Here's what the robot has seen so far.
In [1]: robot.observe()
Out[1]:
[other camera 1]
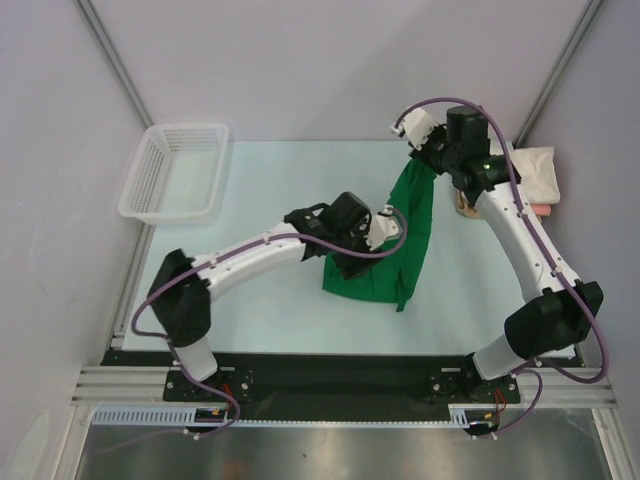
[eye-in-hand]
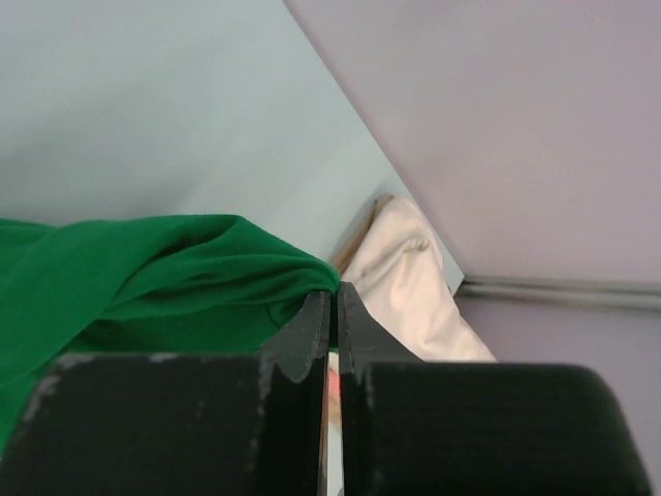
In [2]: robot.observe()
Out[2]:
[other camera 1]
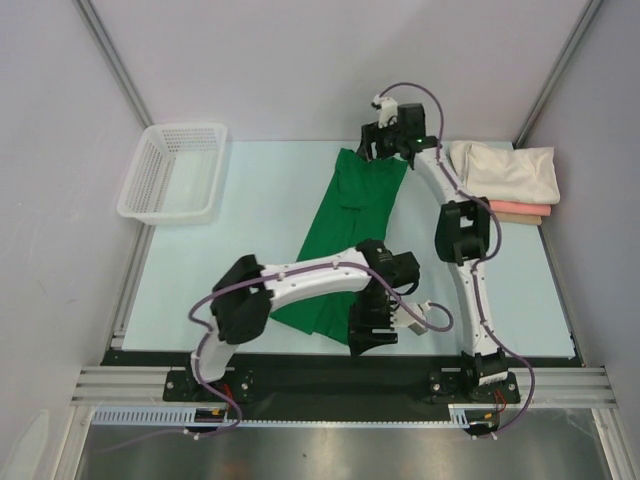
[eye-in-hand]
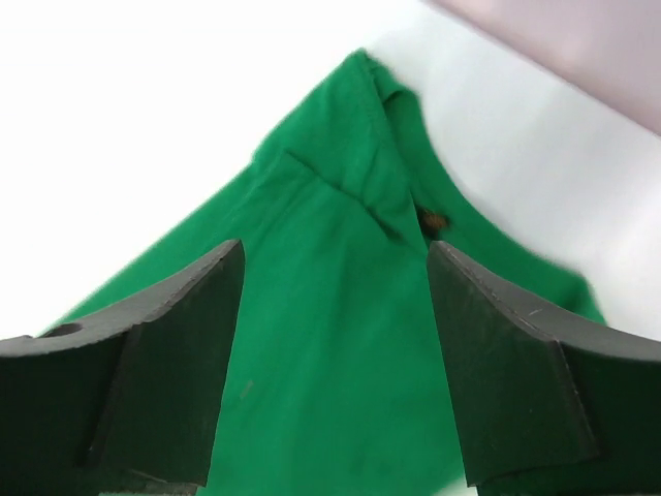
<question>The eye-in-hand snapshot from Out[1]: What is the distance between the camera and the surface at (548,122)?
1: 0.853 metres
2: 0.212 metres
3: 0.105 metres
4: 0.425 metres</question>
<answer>4</answer>
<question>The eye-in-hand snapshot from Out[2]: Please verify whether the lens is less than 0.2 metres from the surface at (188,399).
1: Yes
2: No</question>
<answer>1</answer>
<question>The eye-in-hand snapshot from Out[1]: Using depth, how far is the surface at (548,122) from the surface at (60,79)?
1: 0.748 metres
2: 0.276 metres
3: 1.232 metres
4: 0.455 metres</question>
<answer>4</answer>
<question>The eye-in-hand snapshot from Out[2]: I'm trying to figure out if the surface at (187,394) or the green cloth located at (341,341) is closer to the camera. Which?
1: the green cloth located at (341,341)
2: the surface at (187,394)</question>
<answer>2</answer>
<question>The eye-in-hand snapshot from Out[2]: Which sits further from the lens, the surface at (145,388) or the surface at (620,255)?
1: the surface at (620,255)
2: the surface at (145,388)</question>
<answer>1</answer>
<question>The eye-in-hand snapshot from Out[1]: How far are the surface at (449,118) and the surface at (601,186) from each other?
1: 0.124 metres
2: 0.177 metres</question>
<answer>2</answer>
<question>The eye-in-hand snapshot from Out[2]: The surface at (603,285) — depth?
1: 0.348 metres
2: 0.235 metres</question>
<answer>2</answer>
